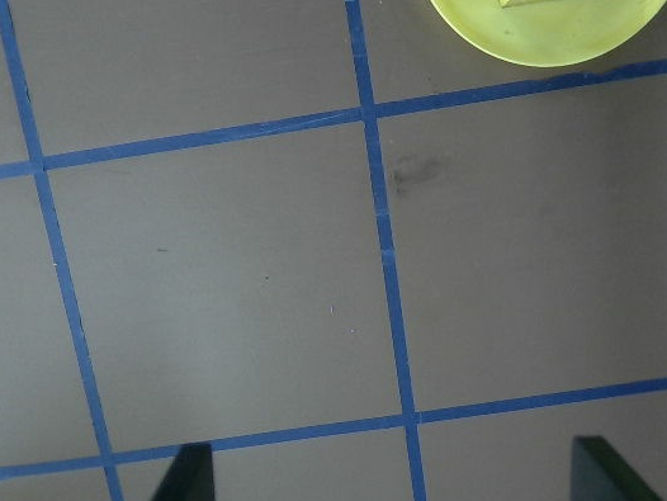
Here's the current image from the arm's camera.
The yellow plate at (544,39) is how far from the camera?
Depth: 39.9 centimeters.
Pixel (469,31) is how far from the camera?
Depth: 39.4 centimeters.
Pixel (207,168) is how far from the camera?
Depth: 43.1 centimeters.
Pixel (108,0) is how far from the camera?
Depth: 40.7 centimeters.
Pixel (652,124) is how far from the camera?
Depth: 41.5 centimeters.
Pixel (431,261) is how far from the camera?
Depth: 44.2 centimeters.
